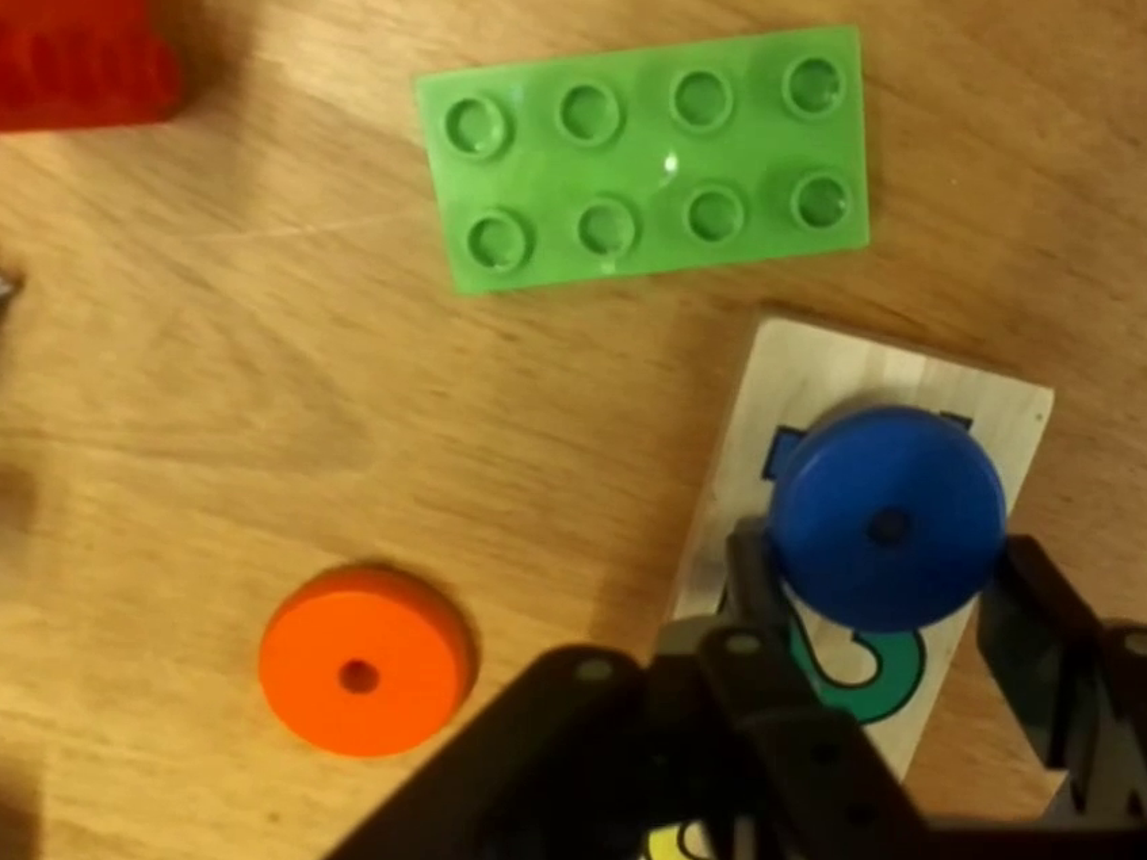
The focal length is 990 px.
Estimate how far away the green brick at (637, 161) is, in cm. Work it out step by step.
Physical size ≈ 6.3 cm
Edges: (435, 186), (863, 135)
Size in the image = √((863 − 435)² + (186 − 135)²) = 431 px
Depth = focal length × physical size / size in the image = 990 × 6.3 / 431 = 14.5 cm
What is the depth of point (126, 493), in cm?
18.1
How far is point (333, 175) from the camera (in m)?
0.16
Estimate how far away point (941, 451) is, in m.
0.15
